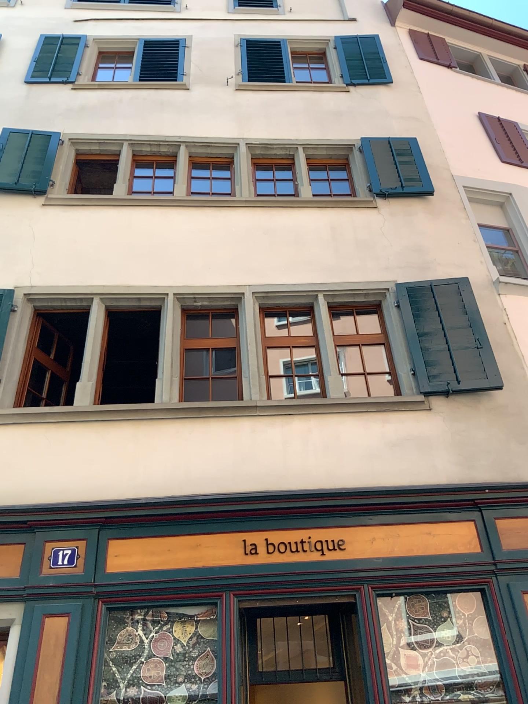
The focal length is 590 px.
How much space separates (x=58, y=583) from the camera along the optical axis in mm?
4395

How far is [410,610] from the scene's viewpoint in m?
4.42

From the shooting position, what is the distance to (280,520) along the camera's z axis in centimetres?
470

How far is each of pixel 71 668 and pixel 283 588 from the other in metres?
1.58

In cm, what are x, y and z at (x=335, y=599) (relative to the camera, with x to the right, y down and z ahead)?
(53, 187, 441)

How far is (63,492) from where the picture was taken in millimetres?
4758

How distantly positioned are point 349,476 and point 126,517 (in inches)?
72.2

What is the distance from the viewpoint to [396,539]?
15.2ft

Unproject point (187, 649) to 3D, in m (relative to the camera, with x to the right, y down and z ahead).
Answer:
(-0.57, 2.20, 4.32)

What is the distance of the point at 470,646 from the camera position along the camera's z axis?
170 inches

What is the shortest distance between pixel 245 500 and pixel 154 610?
1.05m

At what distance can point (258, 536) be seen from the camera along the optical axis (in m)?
4.63

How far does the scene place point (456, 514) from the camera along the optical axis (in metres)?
4.70

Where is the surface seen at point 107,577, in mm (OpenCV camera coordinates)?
(-1191, 1715, 4441)

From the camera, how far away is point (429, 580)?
4488 millimetres
